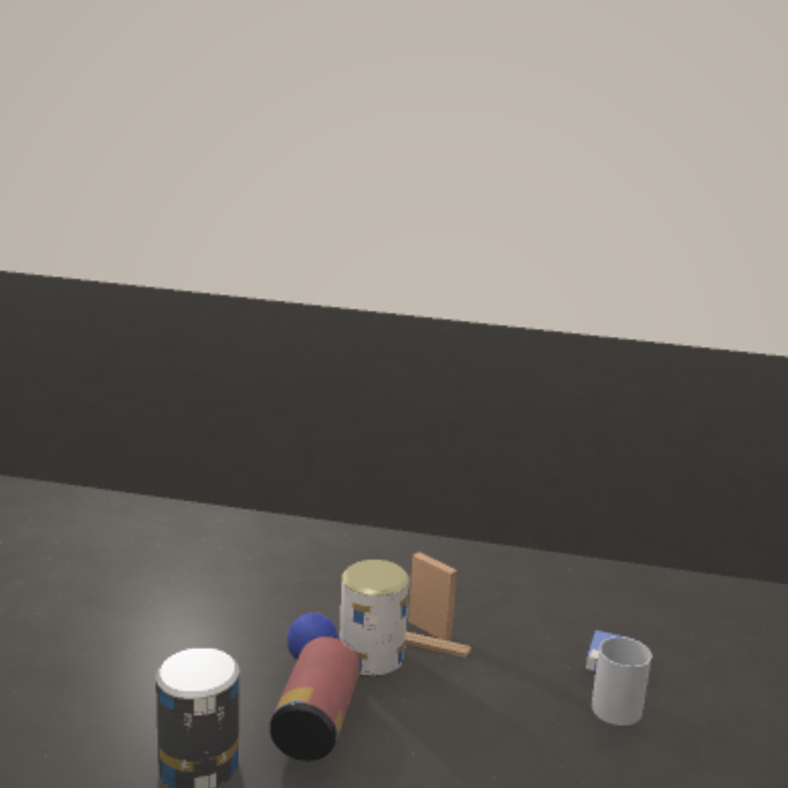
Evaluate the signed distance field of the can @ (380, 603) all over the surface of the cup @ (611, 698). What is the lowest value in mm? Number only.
214

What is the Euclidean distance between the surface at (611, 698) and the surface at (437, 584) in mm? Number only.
238

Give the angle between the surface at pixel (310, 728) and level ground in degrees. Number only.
90

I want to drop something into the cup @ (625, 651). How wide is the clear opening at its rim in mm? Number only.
52

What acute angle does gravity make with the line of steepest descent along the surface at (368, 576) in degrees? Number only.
90

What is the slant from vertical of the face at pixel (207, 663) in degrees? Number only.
90

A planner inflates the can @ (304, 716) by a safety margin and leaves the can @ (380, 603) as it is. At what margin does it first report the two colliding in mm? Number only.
24

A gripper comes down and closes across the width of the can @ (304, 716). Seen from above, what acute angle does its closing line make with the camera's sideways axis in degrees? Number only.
8

